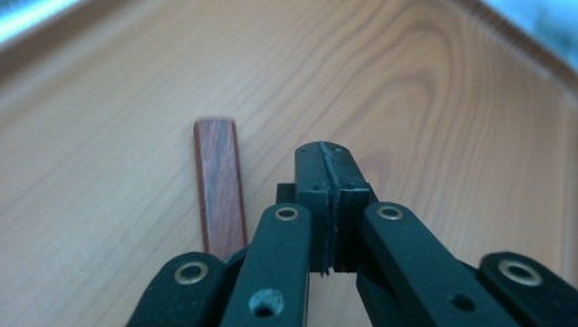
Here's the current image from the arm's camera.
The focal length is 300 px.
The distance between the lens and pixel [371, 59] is 17 centimeters.
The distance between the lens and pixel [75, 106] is 11 centimeters.
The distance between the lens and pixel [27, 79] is 11 centimeters.
